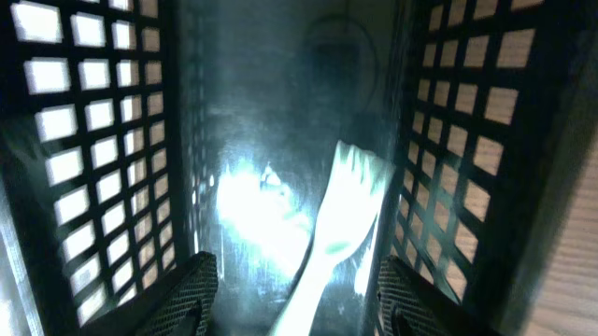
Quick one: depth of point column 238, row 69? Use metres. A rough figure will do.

0.14 m

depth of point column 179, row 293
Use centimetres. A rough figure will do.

8 cm

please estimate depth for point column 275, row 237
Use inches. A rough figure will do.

7 in

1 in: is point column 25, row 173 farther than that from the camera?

yep

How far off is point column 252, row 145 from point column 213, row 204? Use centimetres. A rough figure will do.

4 cm

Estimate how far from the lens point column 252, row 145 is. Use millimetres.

151 mm

